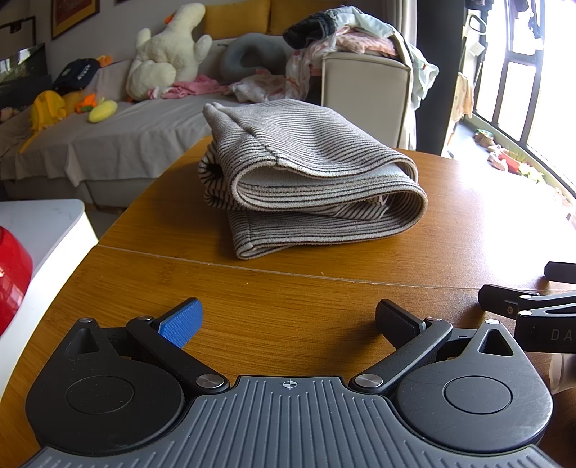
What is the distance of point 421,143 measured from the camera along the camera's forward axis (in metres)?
1.143

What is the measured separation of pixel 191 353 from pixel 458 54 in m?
1.433

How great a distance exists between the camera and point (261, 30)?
110.6 cm

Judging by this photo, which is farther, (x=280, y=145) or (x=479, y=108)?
(x=479, y=108)

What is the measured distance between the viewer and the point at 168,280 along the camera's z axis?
0.173 metres

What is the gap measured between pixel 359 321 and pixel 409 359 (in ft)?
0.273

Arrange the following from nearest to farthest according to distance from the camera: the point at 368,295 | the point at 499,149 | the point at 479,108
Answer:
the point at 368,295, the point at 499,149, the point at 479,108

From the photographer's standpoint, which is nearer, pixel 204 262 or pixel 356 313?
pixel 356 313

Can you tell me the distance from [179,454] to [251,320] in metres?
0.116

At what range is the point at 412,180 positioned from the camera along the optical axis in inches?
7.71

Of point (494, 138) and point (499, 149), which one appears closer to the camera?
point (499, 149)

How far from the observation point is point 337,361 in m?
0.132

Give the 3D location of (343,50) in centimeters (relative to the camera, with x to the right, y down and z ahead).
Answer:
(15.5, -52.8, 61.7)

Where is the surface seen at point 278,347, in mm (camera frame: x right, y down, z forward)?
(-6, 60, 138)

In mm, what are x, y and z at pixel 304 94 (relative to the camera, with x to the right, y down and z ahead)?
(48, -434, 739)

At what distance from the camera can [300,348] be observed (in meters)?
0.139

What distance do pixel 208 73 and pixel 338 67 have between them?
80.5 cm

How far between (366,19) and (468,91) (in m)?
1.077

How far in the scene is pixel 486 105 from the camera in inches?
100.55

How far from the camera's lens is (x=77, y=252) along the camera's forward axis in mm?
443

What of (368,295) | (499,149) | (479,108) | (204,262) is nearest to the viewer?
(368,295)

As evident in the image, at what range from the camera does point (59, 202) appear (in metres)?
0.474

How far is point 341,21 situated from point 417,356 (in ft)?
2.566
